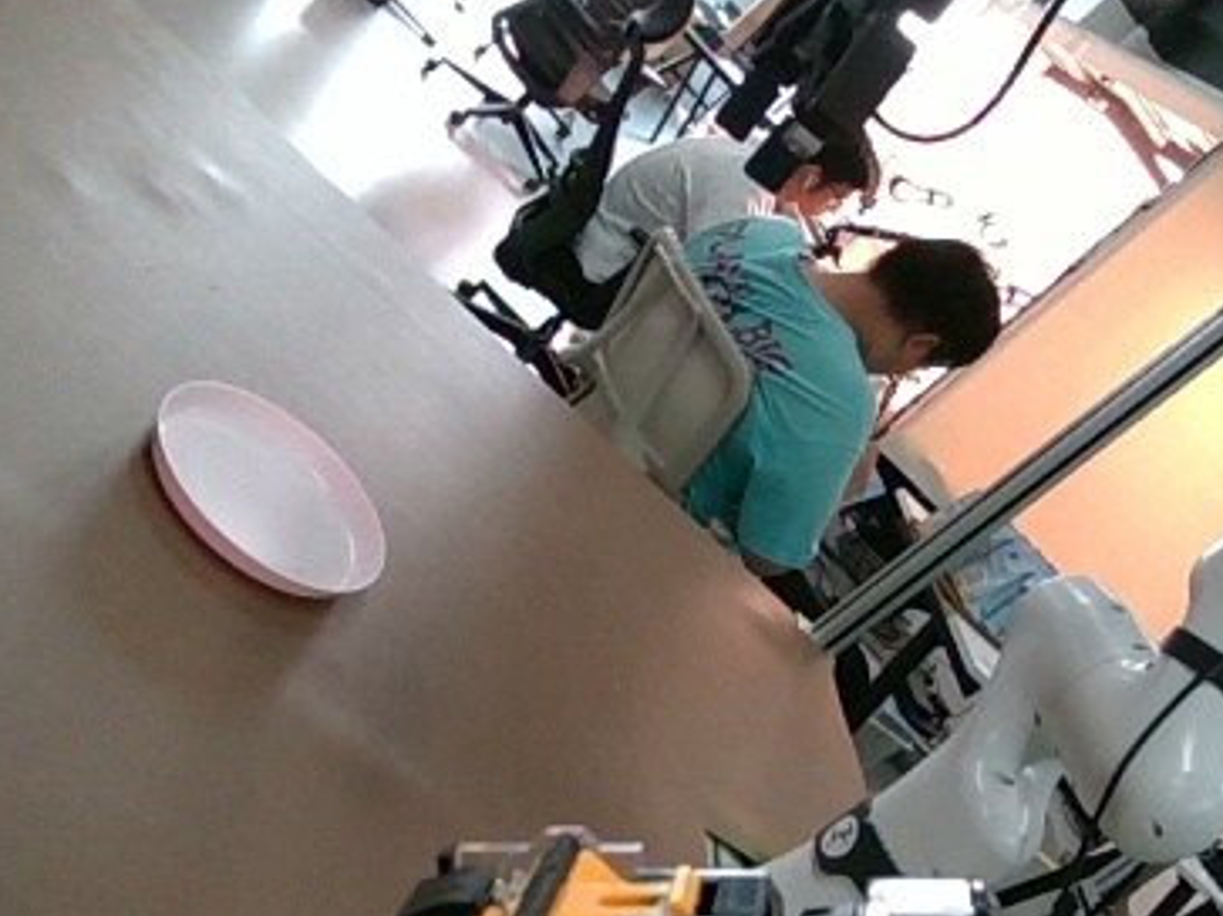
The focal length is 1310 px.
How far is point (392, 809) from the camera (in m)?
0.804
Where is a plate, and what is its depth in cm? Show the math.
Location: (257, 483)
Edges: (162, 403), (369, 581)
Apparent size = √((369 − 162)² + (581 − 403)²) = 273 px
Real size ≈ 18.3 cm
Depth = focal length × real size / apparent size = 1310 × 18.3 / 273 = 87.8 cm
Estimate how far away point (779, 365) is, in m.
1.997
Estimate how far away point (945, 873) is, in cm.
101.4
